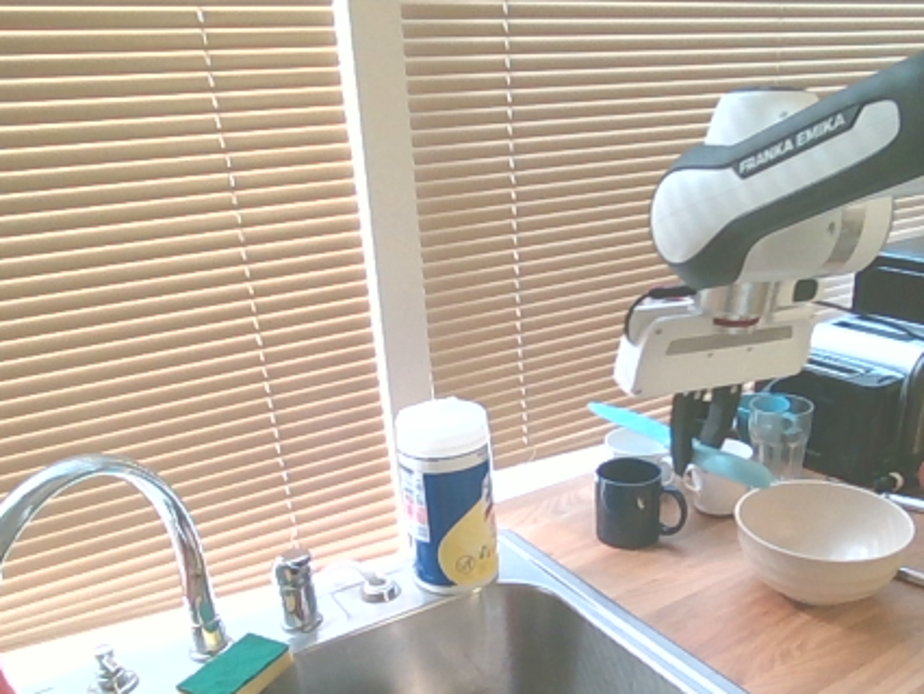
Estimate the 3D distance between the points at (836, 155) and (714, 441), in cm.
38.0
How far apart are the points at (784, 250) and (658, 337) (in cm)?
15.5
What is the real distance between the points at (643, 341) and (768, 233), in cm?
19.1
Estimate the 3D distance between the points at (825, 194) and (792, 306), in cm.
27.3
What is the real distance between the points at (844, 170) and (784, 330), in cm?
32.2
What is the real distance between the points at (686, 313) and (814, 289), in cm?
12.4
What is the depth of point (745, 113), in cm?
66.7
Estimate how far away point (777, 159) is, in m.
0.527
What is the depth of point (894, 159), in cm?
46.3
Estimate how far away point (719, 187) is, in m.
0.572
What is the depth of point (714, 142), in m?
0.692
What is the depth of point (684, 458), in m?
0.836
